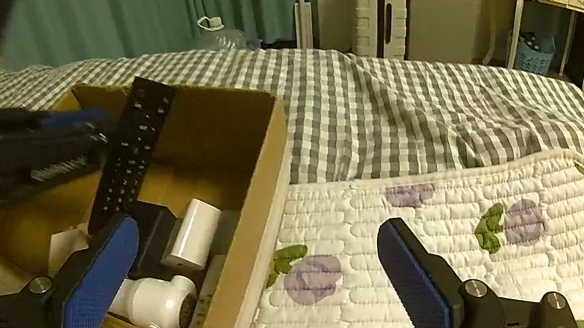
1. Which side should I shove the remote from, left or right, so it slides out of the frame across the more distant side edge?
Left
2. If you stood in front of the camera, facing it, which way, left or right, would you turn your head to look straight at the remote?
Right
